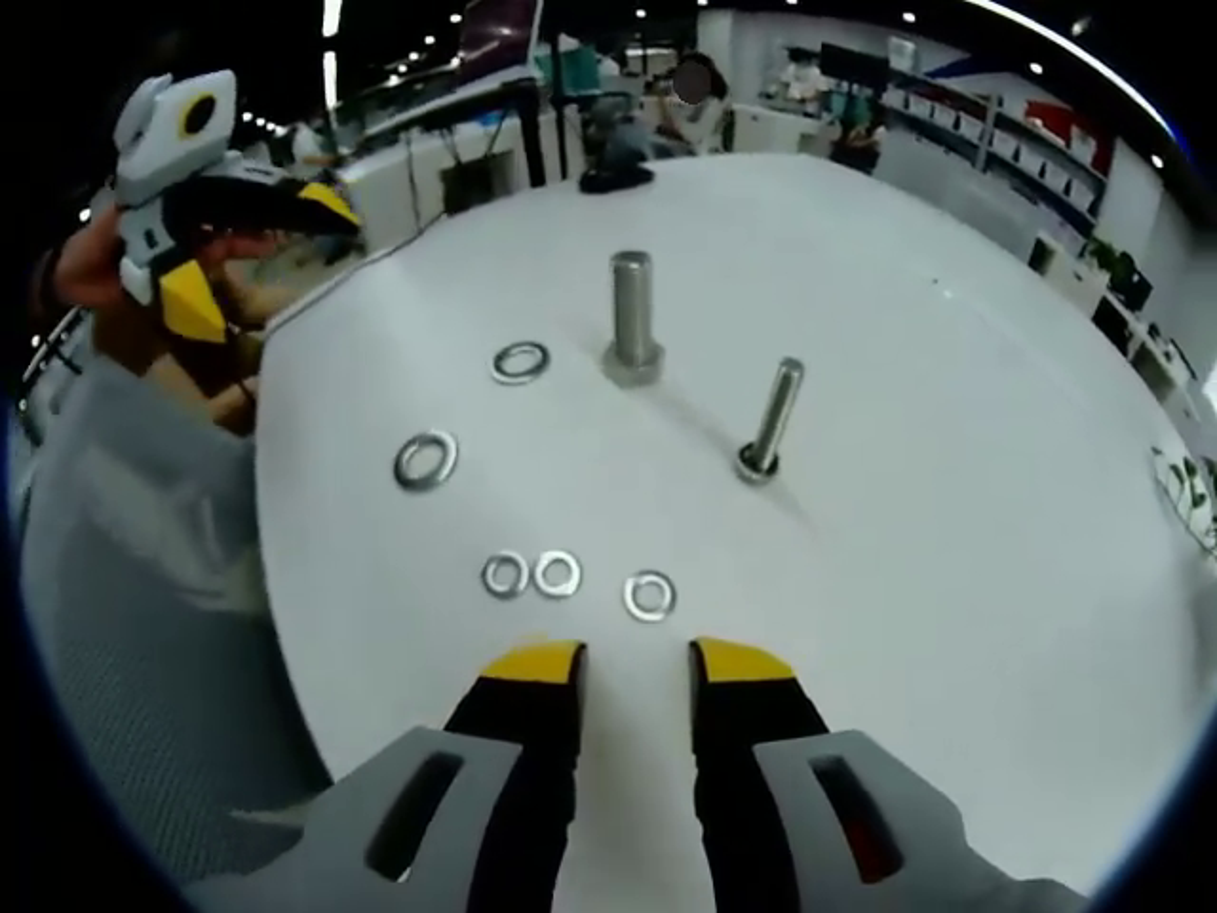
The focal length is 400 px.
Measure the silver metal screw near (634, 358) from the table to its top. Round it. 0.07 m
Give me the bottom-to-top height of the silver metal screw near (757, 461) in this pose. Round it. 0.06 m
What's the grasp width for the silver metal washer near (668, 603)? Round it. 0.02 m
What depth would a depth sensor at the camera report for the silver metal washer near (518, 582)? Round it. 0.15 m
